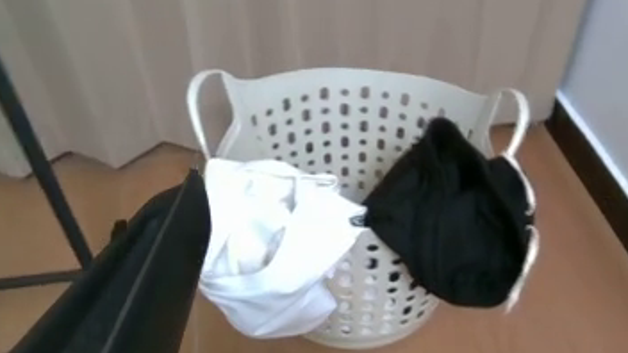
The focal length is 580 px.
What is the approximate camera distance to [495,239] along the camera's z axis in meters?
0.692

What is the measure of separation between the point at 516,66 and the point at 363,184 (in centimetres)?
44.5

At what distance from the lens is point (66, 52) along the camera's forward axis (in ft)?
3.574

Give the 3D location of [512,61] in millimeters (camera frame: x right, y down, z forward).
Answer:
(428, -245, 1227)

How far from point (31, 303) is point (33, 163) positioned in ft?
1.242

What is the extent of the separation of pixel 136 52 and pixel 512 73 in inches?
30.36

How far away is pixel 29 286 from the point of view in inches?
42.26

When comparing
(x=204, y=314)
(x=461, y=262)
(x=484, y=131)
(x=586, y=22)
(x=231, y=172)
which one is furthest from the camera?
(x=586, y=22)

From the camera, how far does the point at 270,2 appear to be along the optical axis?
1.095 metres

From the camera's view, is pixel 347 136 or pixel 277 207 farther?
pixel 347 136

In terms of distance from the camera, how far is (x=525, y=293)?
1.005 metres

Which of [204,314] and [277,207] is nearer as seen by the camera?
[277,207]

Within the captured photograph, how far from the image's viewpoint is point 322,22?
3.713 ft

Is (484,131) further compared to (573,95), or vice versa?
(573,95)

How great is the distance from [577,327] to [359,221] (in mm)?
514

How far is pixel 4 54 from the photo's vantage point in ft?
3.722

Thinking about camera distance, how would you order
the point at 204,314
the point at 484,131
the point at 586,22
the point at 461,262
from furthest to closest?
the point at 586,22
the point at 204,314
the point at 484,131
the point at 461,262

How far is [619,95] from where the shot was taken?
1.078 metres

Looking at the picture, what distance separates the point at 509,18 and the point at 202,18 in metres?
0.591

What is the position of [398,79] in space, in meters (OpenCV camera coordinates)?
(0.145, -0.160, 0.976)

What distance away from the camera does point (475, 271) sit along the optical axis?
683 millimetres

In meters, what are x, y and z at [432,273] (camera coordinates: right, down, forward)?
(0.141, 0.115, 0.670)

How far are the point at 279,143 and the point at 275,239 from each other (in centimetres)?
32.7
